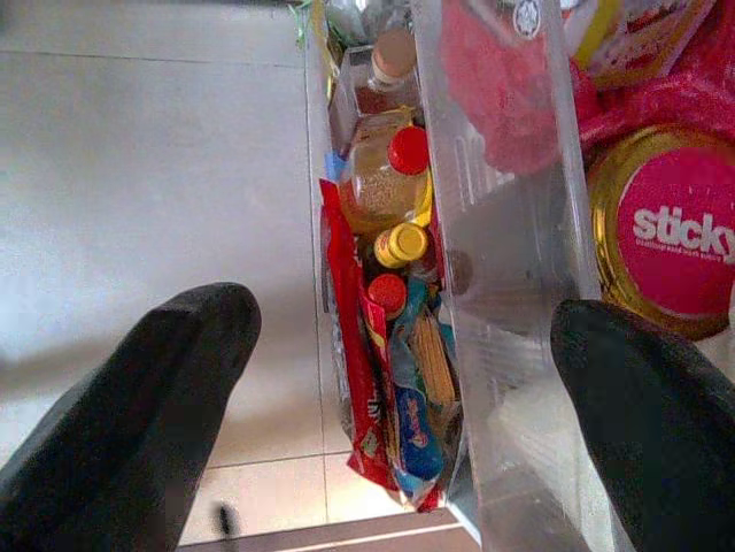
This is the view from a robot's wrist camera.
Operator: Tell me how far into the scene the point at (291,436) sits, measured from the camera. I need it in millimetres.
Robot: about 723 millimetres
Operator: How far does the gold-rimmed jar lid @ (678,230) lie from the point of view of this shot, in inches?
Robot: about 5.1 inches
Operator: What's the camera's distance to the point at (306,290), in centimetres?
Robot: about 72.3 centimetres
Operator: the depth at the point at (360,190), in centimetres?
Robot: about 38.5 centimetres
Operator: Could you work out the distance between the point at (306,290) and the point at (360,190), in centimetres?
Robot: about 36.3 centimetres
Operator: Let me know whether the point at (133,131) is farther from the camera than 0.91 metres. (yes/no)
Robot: no
